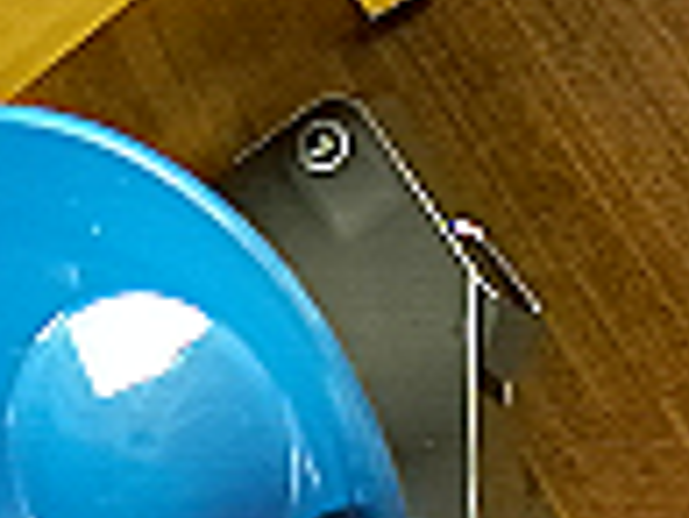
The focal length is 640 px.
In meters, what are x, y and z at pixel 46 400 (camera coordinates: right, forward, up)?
(-0.094, 0.194, -0.045)

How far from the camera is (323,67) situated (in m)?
0.959

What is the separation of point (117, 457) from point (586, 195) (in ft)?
2.565

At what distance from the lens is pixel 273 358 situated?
16.3 cm

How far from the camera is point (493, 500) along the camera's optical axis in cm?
64.4

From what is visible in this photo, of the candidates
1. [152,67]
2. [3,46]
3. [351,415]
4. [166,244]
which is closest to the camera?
[351,415]

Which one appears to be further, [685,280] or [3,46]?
[685,280]

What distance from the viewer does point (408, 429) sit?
0.628m

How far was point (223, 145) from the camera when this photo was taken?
3.360 ft

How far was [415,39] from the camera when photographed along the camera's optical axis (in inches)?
35.48

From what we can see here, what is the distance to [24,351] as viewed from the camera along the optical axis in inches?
7.61

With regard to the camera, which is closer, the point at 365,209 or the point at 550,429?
the point at 365,209

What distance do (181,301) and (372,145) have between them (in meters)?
0.495

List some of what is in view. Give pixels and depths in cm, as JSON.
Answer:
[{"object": "blue bowl", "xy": [31, 365], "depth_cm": 19.5}, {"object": "wooden floor", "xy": [671, 152], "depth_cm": 82.6}]

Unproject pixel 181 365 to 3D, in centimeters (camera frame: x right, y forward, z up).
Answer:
(-4.7, 18.2, -3.1)

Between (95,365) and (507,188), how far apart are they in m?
0.767

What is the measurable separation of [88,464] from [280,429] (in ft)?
0.216

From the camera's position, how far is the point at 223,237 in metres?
0.133
